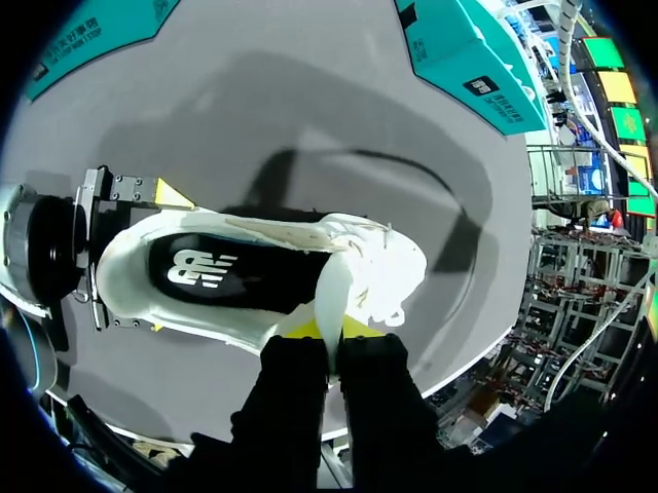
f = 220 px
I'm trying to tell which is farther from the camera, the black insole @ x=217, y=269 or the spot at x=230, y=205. The spot at x=230, y=205.
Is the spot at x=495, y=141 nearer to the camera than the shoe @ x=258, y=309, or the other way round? The shoe @ x=258, y=309.
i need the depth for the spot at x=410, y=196 27.6 cm.
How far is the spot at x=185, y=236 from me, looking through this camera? 14.4 cm.
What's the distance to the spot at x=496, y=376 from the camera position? 174.5 cm.
